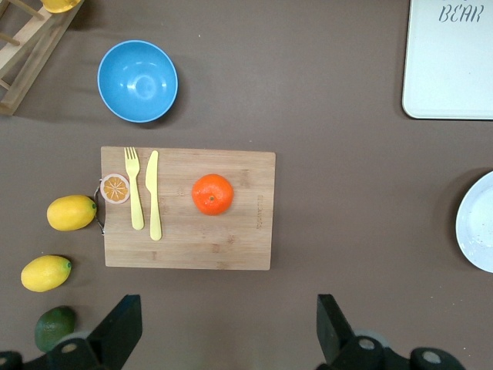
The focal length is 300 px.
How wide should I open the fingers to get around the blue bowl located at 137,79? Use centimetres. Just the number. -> 13.3
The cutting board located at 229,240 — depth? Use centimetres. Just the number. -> 59.5
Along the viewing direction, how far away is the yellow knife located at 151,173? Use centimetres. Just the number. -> 56.5
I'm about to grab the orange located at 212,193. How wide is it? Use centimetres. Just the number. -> 7.0
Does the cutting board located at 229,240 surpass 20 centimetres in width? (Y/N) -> Y.
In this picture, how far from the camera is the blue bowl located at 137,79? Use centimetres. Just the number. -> 54.3
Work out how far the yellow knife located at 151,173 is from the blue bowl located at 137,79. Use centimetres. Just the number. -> 17.5
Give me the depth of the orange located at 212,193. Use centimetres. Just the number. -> 52.2
